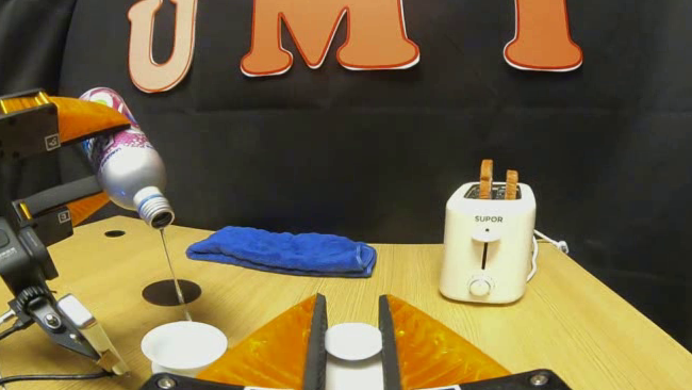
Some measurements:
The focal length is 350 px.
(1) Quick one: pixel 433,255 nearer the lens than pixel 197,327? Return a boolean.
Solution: false
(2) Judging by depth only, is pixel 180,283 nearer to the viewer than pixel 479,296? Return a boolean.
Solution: false
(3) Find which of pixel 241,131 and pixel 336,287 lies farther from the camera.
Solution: pixel 241,131
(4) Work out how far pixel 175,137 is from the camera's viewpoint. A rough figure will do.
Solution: 31 in
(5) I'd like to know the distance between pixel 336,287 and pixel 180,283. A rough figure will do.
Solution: 11 in
